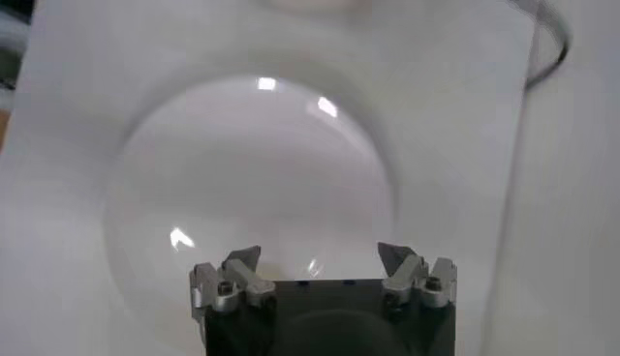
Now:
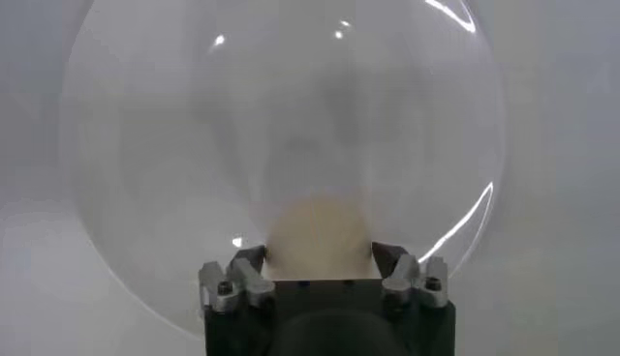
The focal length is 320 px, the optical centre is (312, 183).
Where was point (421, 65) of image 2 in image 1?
[351, 202]
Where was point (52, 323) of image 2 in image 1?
[53, 300]
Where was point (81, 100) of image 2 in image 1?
[128, 165]
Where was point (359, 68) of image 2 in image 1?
[312, 191]
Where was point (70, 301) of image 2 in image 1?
[71, 288]
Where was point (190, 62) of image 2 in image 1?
[204, 157]
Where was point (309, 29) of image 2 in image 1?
[287, 158]
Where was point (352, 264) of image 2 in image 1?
hidden
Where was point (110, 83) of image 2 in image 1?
[149, 159]
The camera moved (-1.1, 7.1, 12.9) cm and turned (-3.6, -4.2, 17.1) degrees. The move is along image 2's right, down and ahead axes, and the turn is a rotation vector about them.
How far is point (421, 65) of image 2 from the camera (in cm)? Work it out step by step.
Same point in image 1: (351, 202)
Lens distortion: small
Without the rotation = (351, 202) rotated by (3.6, 4.2, -17.1) degrees = (376, 166)
Disparity in y = 166 − 65 = 101 px
Pixels from centre = 166 − 183 = -17 px
Depth = (focal length × move down − pixels from centre × move ahead) / disparity = (320 × 7.1 − (-17) × 12.9) / 101 = (2272 − (-219.3)) / 101 = 2491.3 / 101 = 24.7 cm
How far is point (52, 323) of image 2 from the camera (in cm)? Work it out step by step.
Same point in image 1: (53, 300)
Lens distortion: small
Without the rotation = (53, 300) rotated by (3.6, 4.2, -17.1) degrees = (134, 335)
Disparity in x = 134 − 52 = 82 px
Pixels from centre = 134 − 312 = -178 px
Depth = (focal length × move right − pixels from centre × move ahead) / disparity = (320 × (-1.1) − (-178) × 12.9) / 82 = (-352 − (-2296.2)) / 82 = 1944.2 / 82 = 23.7 cm
